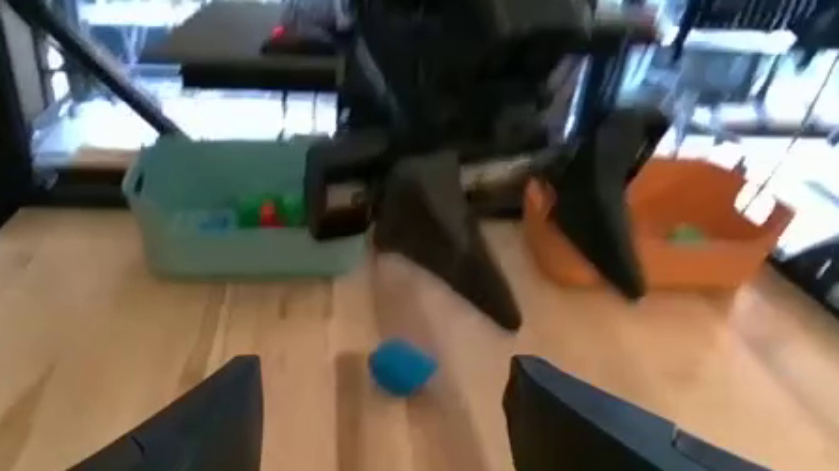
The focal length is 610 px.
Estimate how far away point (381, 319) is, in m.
0.471
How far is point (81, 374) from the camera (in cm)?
40.5
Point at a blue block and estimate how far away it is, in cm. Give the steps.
Position in the image: (402, 366)
Edge pixels: (380, 345), (421, 386)
Size in pixels = sqrt((421 - 380)^2 + (386 - 345)^2) = 58 px
Physical size ≈ 3.8 cm
Depth = focal length * physical size / size in pixels = 610 * 3.8 / 58 = 40.0 cm
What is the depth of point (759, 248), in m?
0.490
